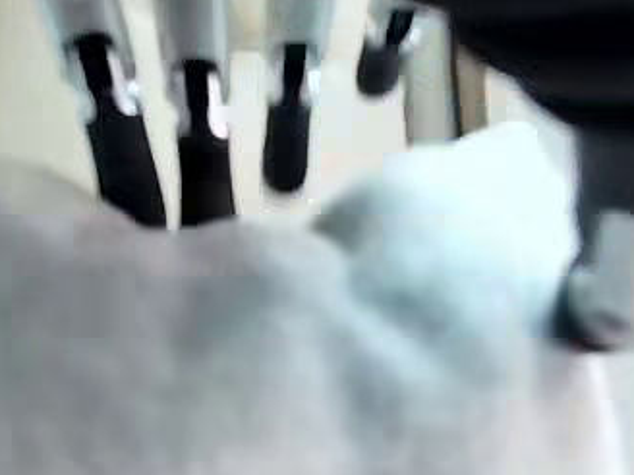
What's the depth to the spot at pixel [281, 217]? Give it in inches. Close to 15.5 inches.
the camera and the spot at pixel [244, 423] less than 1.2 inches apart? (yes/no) no
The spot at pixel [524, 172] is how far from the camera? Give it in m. Estimated at 0.097 meters.
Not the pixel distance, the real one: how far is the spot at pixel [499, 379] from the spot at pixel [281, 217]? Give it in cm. ~32.3 centimeters
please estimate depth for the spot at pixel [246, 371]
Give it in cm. The camera is 6.5 centimeters from the spot at pixel [246, 371].
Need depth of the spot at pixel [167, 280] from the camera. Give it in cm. It's about 6.4 centimeters away.
